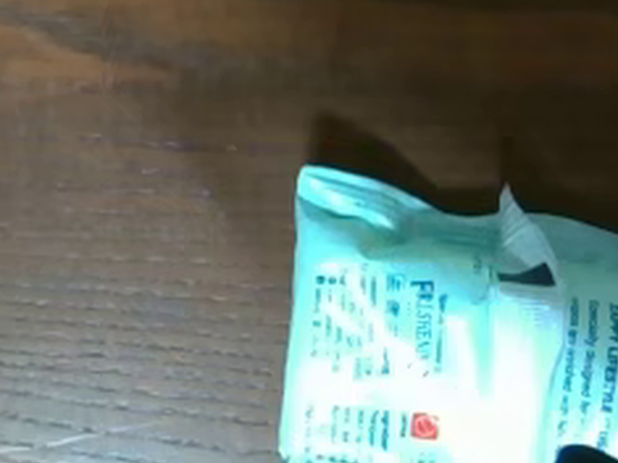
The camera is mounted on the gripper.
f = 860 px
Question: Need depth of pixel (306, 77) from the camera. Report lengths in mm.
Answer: 194 millimeters

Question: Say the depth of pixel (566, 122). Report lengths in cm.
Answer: 19.4 centimeters

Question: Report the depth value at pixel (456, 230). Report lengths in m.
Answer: 0.179 meters

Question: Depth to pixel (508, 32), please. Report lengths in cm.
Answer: 19.3 centimeters

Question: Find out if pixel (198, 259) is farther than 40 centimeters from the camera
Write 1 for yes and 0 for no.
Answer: 0

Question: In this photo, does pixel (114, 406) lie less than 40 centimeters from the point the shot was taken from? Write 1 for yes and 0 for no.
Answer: 1

